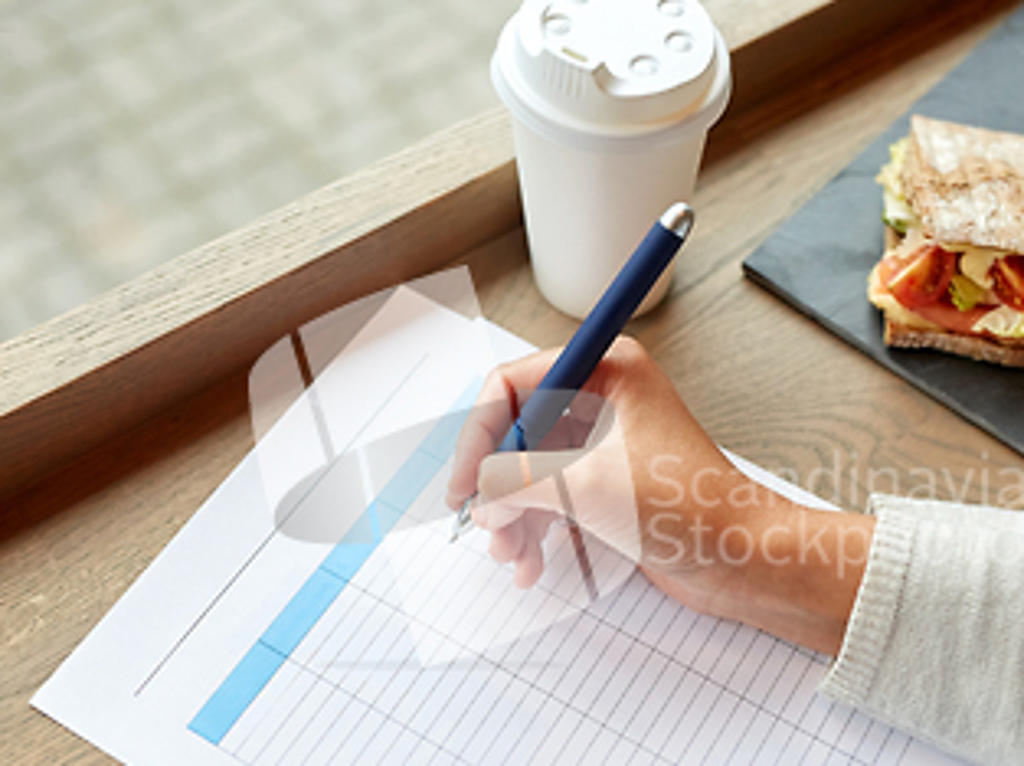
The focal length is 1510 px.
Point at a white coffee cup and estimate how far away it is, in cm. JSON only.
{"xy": [606, 119], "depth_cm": 47.8}
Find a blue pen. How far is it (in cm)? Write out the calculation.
Pixel: (593, 338)
Opposite edges: (449, 538), (688, 207)
Apparent size = sqrt((688 - 449)^2 + (538 - 207)^2) = 408 px
True size ≈ 13.3 cm
Distance from the camera = focal length * true size / apparent size = 1510 * 13.3 / 408 = 49.2 cm
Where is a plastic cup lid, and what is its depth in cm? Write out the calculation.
Pixel: (613, 60)
Opposite edges: (495, 57), (727, 60)
Apparent size = sqrt((727 - 495)^2 + (60 - 57)^2) = 232 px
True size ≈ 7.4 cm
Distance from the camera = focal length * true size / apparent size = 1510 * 7.4 / 232 = 48.2 cm
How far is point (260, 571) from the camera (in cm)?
51.6
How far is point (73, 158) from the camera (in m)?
0.636
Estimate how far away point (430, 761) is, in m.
0.487
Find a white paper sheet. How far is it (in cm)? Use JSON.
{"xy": [534, 711], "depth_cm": 49.6}
